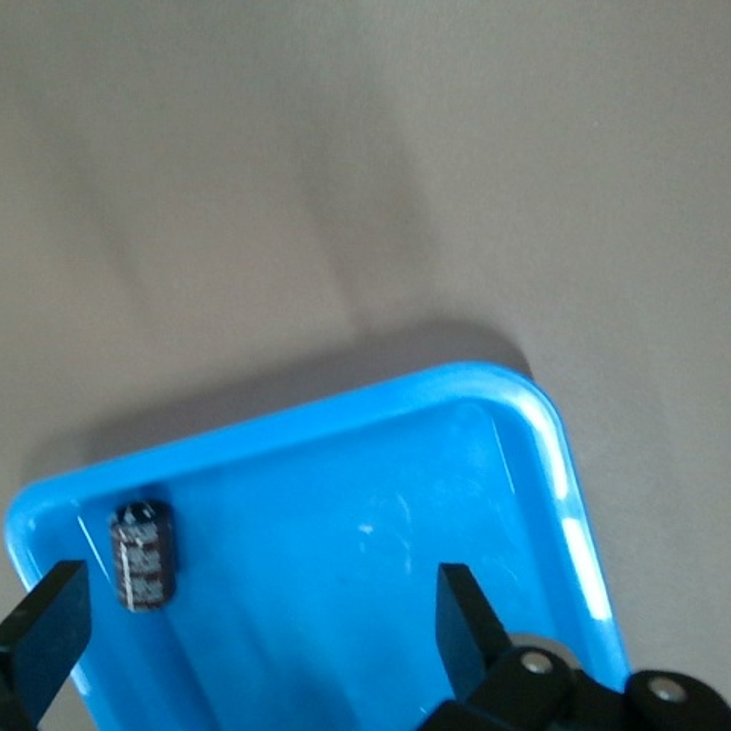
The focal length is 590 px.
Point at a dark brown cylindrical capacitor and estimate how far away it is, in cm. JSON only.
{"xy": [140, 526], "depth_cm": 27.9}
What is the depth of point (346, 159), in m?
0.239
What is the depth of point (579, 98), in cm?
21.7
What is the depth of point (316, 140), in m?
0.239
